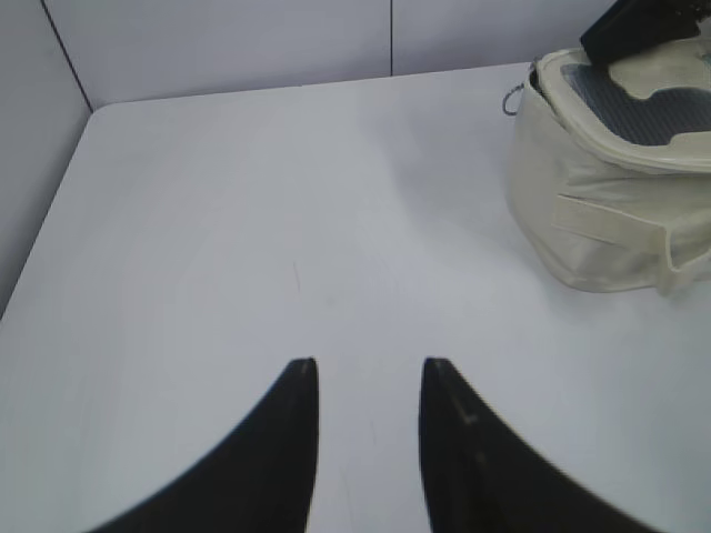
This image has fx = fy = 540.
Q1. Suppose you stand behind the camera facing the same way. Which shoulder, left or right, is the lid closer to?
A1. Right.

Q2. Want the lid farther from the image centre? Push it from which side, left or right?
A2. Left.

